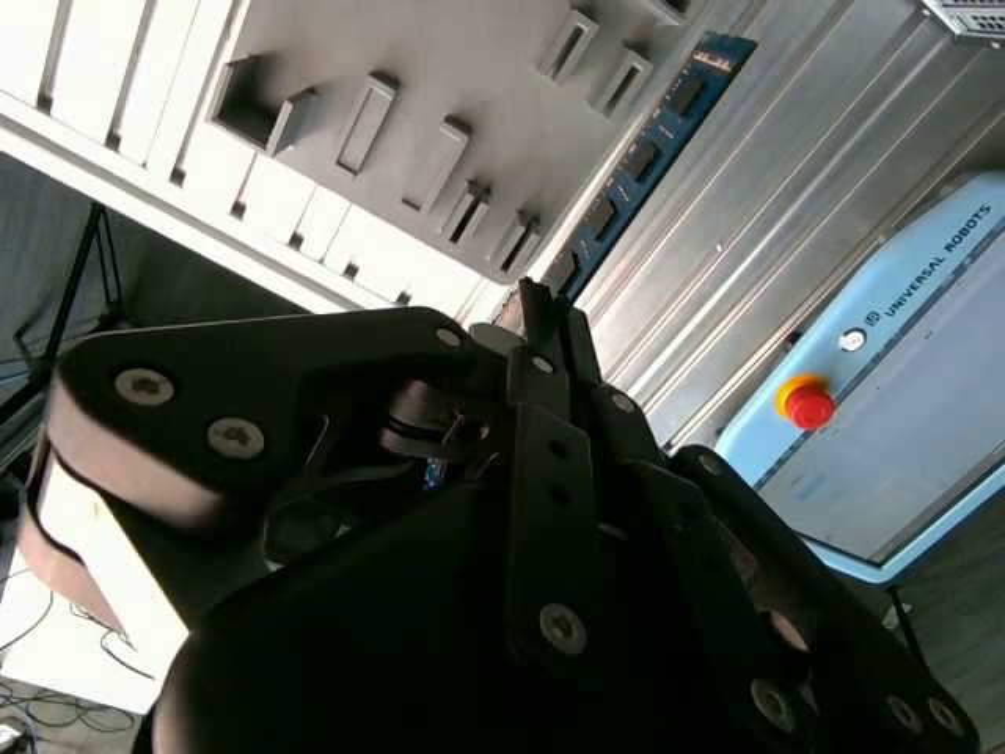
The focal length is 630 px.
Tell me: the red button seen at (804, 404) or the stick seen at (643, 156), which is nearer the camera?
The stick

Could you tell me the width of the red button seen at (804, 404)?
3.3 cm

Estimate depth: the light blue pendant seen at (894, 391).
42.8 cm

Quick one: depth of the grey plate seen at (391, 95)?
34.3 cm

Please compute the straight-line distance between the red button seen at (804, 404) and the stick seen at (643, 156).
30.1 cm

